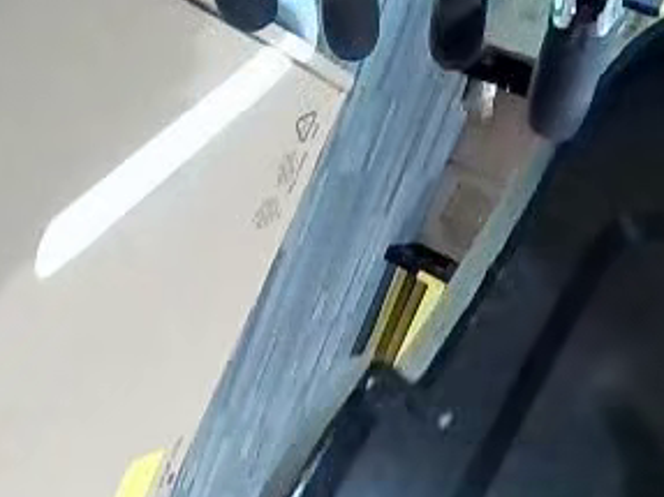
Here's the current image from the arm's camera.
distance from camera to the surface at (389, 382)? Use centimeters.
16.2
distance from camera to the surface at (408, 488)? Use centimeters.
16.8
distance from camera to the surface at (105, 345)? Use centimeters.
33.7
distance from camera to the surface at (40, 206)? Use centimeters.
27.3
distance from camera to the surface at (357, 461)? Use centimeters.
16.1
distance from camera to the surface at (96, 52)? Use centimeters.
26.5
